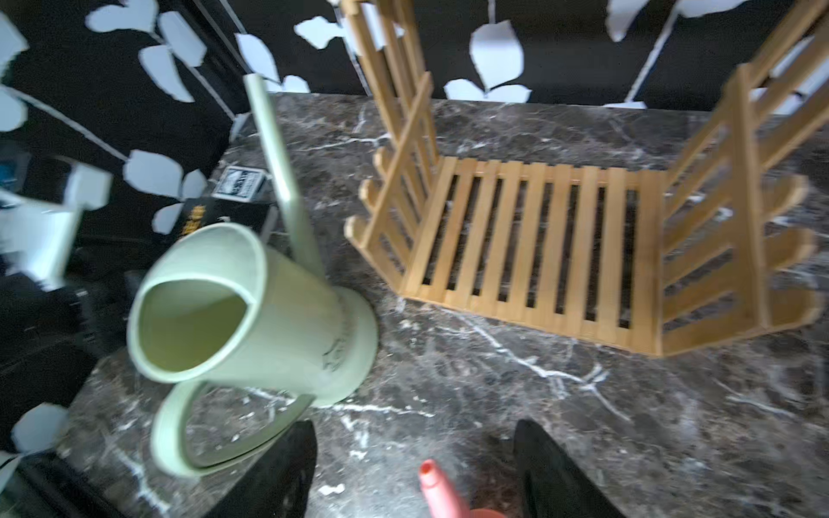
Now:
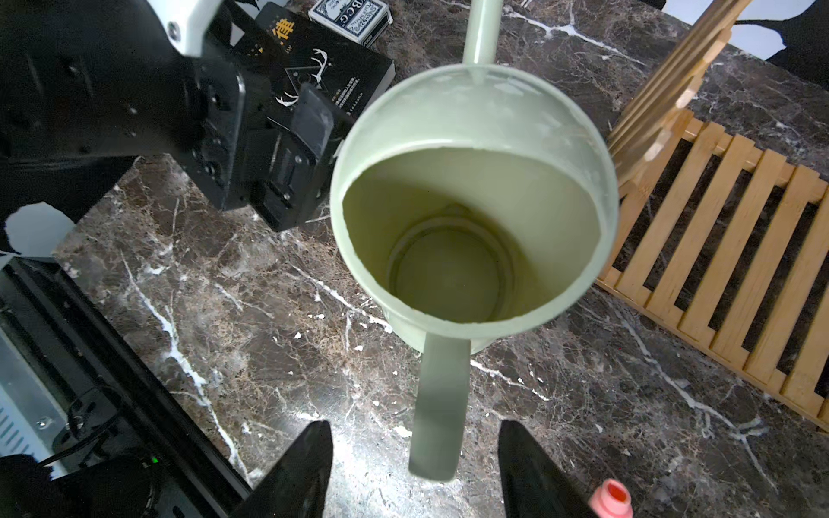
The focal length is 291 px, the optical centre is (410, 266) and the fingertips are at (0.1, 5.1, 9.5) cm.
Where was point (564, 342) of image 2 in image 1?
[435, 362]
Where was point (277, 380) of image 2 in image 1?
[224, 483]
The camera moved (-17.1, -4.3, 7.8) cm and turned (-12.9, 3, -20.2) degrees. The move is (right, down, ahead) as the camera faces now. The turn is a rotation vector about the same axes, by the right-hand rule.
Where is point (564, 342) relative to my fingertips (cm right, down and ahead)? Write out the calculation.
Same point in image 1: (435, 362)
Lens distortion: small
With the camera's turn undone = (435, 362) rotated by (12.9, -3, 20.2) degrees = (397, 294)
Parallax in x = 397 − 564 = -167 px
Pixels from centre = 397 − 410 = -13 px
Depth = (focal length × move right − pixels from centre × move ahead) / parallax = (291 × (-17.1) − (-13) × 7.8) / (-167) = (-4976.1 − (-101.4)) / (-167) = -4874.7 / (-167) = 29.2 cm
Right of the camera ≈ 15.5 cm
Down from the camera ≈ 7.2 cm
From the fingertips = (right, down, depth) − fingertips = (15.5, 7.2, 29.2) − (0.1, 5.1, 9.5) = (15.4, 2.1, 19.7) cm
Would closing now pinch that exact spot? no
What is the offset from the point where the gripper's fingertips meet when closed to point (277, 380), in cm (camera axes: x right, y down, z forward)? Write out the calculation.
Same point in image 1: (224, 483)
Lens distortion: small
With the camera's turn undone = (224, 483) rotated by (12.9, -3, 20.2) degrees = (174, 331)
Parallax in x = 174 − 277 = -103 px
Pixels from centre = 174 − 410 = -236 px
Depth = (focal length × move right − pixels from centre × move ahead) / parallax = (291 × (-17.1) − (-236) × 7.8) / (-103) = (-4976.1 − (-1840.8)) / (-103) = -3135.3 / (-103) = 30.4 cm
Right of the camera ≈ -14.0 cm
Down from the camera ≈ 11.2 cm
From the fingertips = (right, down, depth) − fingertips = (-14.0, 11.2, 30.4) − (0.1, 5.1, 9.5) = (-14.1, 6.1, 20.9) cm
Would closing now pinch that exact spot? no
